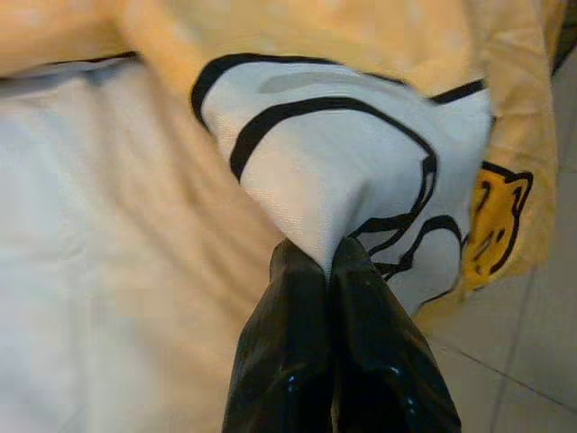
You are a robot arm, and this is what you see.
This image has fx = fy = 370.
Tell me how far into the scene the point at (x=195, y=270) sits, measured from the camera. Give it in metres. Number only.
0.153

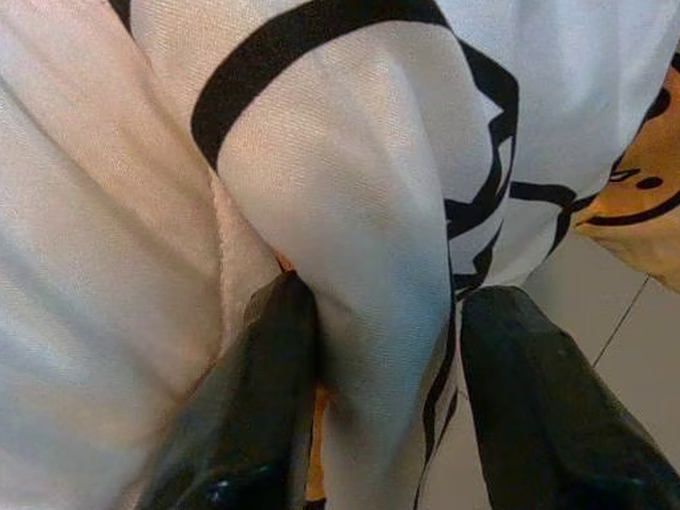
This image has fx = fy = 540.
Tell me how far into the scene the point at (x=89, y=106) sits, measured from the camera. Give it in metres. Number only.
0.087

